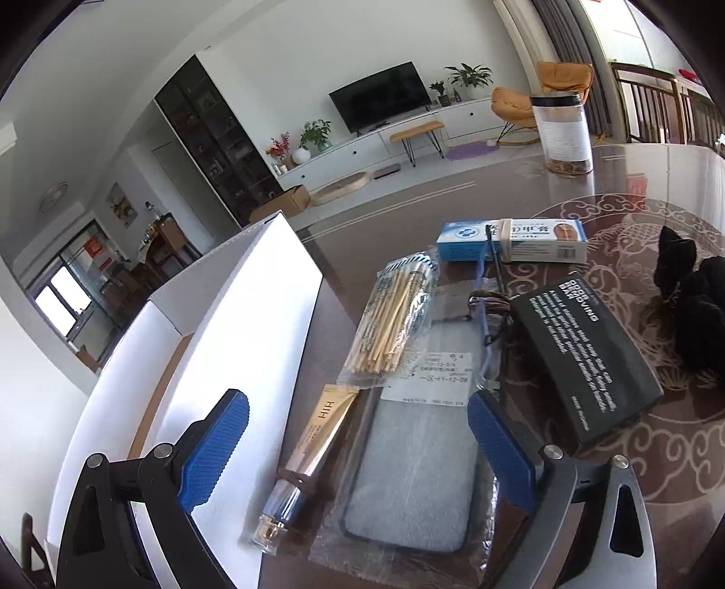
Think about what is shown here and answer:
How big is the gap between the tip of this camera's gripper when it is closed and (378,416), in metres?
0.06

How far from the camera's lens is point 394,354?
0.652 ft

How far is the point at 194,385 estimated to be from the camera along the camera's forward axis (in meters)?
0.14

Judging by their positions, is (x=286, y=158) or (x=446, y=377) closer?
(x=446, y=377)

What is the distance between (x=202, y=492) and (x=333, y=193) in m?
2.64

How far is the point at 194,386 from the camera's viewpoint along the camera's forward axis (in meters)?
0.14

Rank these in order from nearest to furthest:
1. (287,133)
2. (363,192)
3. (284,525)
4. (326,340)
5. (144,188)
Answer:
1. (284,525)
2. (326,340)
3. (363,192)
4. (287,133)
5. (144,188)

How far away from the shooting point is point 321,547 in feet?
0.42

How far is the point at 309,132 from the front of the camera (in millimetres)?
2446

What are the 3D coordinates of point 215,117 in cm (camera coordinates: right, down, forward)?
(-158.5, -224.1, 228.8)

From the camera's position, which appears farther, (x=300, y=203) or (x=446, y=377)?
(x=300, y=203)

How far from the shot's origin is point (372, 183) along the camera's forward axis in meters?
2.30

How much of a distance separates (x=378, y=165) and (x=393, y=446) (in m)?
2.80

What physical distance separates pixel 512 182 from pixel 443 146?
242.5 centimetres

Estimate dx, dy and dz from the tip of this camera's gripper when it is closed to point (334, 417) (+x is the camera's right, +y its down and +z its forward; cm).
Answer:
(-1.5, 3.9, 5.9)

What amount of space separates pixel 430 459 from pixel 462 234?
19.8 cm

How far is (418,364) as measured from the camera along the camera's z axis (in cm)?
18.5

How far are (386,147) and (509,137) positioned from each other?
1.17 m

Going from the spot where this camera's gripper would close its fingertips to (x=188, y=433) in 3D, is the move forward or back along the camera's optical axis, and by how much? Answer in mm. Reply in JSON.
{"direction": "back", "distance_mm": 57}

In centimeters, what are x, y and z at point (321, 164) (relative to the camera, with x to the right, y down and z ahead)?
(-34.6, -154.1, 256.9)

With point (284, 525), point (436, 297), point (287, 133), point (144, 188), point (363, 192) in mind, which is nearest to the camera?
point (284, 525)

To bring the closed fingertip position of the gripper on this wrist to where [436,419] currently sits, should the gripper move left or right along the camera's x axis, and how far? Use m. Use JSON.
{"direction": "right", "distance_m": 0.048}

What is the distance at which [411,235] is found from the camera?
13.29 inches

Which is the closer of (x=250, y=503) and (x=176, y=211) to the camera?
(x=250, y=503)

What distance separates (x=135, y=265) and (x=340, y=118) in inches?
147.37

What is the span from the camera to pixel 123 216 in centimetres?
335.0

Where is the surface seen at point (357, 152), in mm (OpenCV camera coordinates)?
(17, -1592, 2420)
